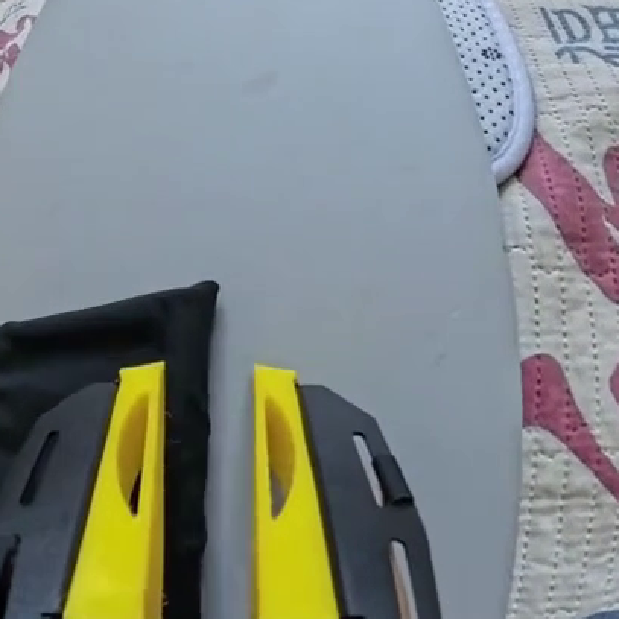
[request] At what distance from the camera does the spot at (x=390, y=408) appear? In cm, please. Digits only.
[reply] 17.6
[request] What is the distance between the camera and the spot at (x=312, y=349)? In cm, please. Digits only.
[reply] 19.3
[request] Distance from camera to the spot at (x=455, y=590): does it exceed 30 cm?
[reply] no
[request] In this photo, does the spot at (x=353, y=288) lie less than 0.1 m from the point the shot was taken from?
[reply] no
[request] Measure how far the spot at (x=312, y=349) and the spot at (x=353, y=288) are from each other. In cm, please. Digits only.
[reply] 3.3
